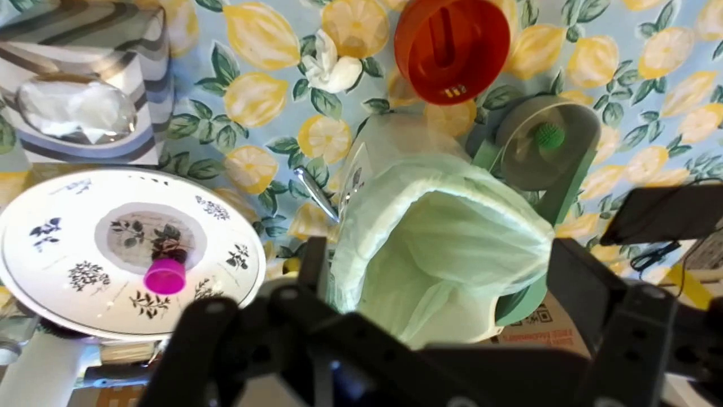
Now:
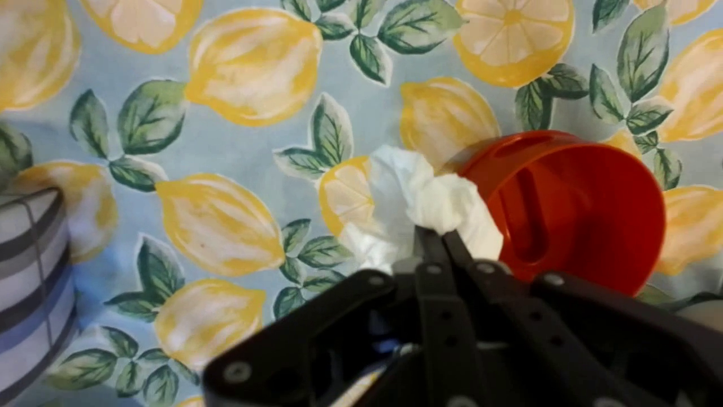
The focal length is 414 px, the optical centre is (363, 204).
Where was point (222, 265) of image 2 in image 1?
[263, 63]
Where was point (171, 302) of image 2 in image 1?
[233, 85]
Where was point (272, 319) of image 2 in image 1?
[292, 99]
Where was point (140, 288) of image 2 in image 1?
[214, 75]
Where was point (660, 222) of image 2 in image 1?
[506, 43]
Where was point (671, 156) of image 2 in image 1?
[534, 5]
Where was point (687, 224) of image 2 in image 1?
[537, 49]
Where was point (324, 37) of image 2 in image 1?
out of view
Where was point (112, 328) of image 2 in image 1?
[196, 100]
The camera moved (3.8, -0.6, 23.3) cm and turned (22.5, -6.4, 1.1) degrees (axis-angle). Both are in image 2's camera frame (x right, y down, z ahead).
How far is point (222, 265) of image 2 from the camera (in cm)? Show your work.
Match in image 1: (263, 63)
Lens distortion: small
Corrected for the turn = (263, 63) rotated by (-22.5, 6.4, -1.1) degrees = (314, 233)
Shift in x = 314 − 222 = 92 px
Pixels from centre = 314 − 363 = -49 px
Depth = (focal length × move right − pixels from centre × move ahead) / shift = (414 × 3.8 − (-49) × 23.3) / 92 = (1573.2 − (-1141.7)) / 92 = 2714.9 / 92 = 29.5 cm
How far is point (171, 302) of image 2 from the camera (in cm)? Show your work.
Match in image 1: (233, 85)
Lens distortion: small
Corrected for the turn = (233, 85) rotated by (-22.5, 6.4, -1.1) degrees = (285, 254)
Shift in x = 285 − 171 = 114 px
Pixels from centre = 285 − 363 = -78 px
Depth = (focal length × move right − pixels from centre × move ahead) / shift = (414 × 3.8 − (-78) × 23.3) / 114 = (1573.2 − (-1817.4)) / 114 = 3390.6 / 114 = 29.7 cm
